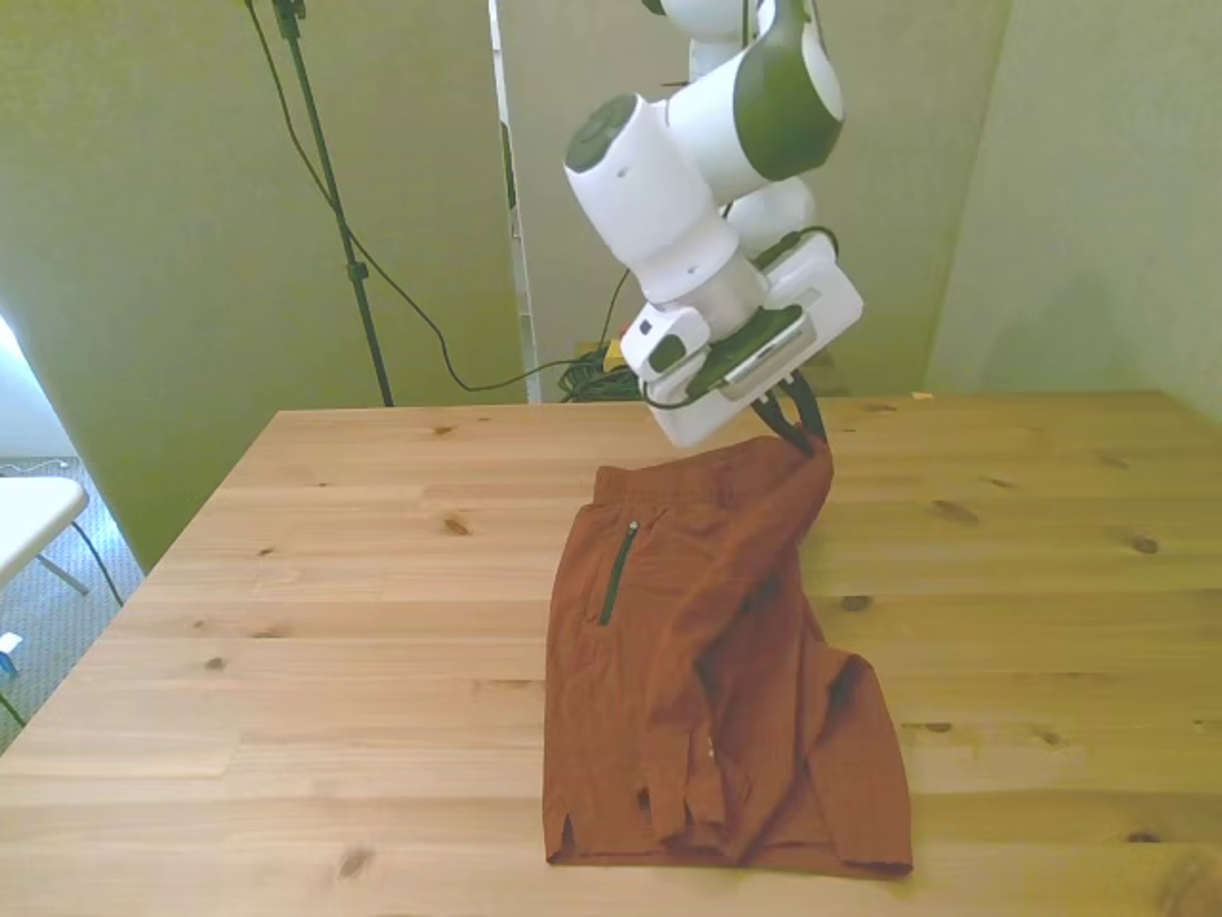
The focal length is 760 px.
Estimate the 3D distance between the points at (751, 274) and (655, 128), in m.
0.13
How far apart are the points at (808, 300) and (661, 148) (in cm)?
18.1
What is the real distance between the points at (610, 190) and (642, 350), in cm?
13.1
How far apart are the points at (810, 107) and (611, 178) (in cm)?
14.7
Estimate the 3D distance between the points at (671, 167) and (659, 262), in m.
0.07
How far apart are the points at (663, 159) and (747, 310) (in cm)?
13.0
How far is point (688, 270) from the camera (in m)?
0.56
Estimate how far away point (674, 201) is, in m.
0.53
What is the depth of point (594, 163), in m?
0.53
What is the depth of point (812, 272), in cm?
60.7
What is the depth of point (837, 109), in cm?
54.1
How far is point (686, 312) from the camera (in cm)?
57.9
